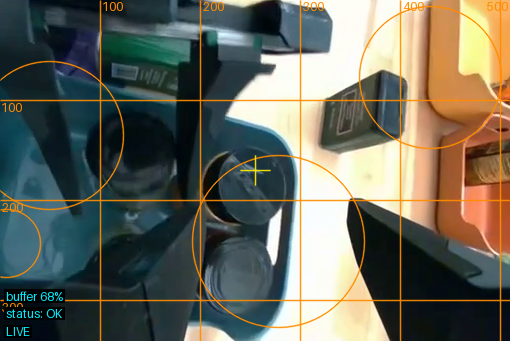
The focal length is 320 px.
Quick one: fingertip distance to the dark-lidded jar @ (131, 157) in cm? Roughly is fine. 9cm
